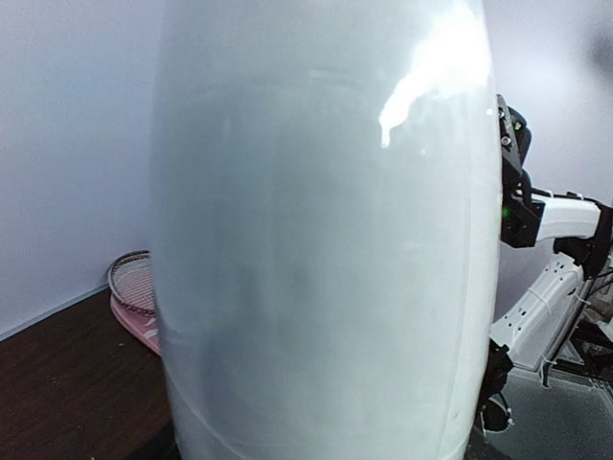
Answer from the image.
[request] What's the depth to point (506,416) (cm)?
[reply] 47.4
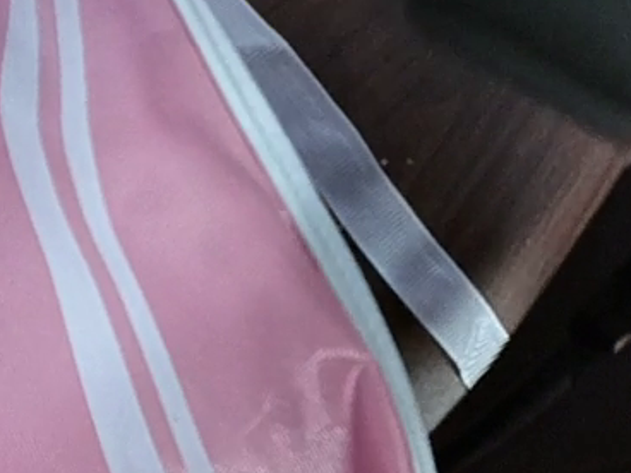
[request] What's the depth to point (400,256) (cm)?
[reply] 15.7
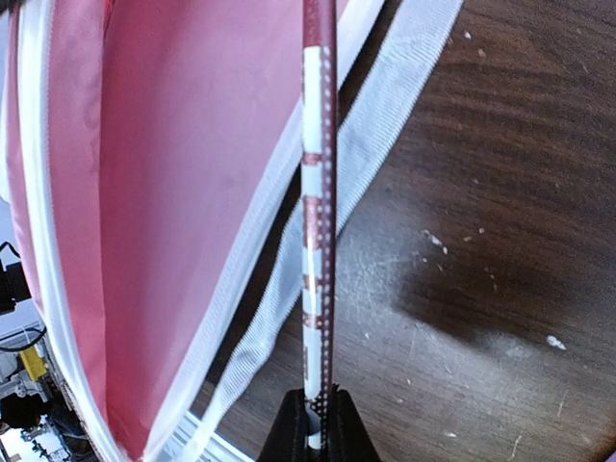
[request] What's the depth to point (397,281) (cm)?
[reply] 11.9
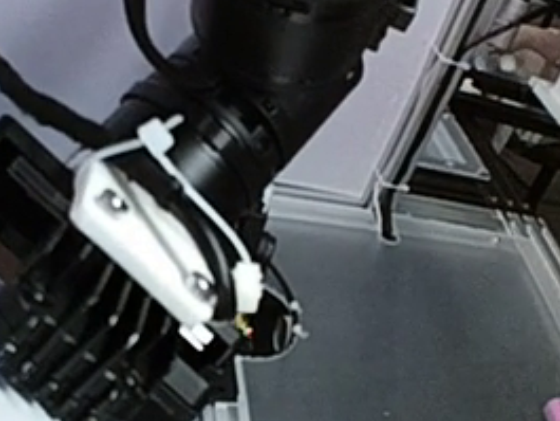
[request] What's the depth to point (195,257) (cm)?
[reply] 15.0
